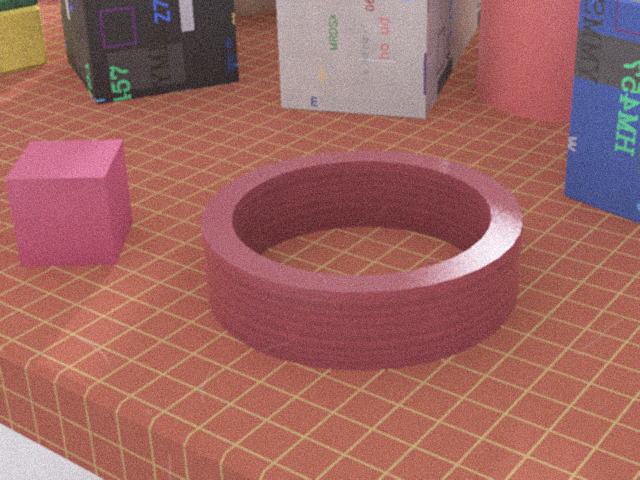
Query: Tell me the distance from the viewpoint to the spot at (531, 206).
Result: Roughly 36.9 cm from the viewpoint.
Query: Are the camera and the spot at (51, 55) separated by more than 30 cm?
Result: yep
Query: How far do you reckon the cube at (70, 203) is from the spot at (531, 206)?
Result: About 15.5 cm apart.
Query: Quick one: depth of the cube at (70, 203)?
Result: Its depth is about 33.0 cm.
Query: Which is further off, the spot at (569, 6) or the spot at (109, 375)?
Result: It's the spot at (569, 6).
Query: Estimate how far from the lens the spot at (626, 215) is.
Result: The depth is 35.7 cm.
